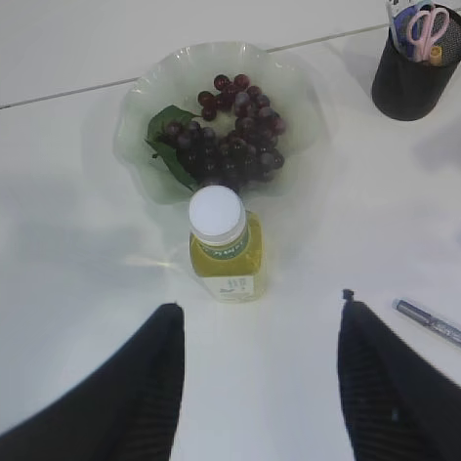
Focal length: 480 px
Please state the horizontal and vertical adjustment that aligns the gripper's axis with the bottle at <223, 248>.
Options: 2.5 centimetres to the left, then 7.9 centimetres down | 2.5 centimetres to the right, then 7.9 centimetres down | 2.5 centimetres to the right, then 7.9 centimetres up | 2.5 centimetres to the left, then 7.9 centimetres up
2.5 centimetres to the left, then 7.9 centimetres down
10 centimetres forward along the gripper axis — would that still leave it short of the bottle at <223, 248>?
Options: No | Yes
Yes
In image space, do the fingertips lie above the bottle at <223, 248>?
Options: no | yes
no
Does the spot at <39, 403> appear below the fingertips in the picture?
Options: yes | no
yes
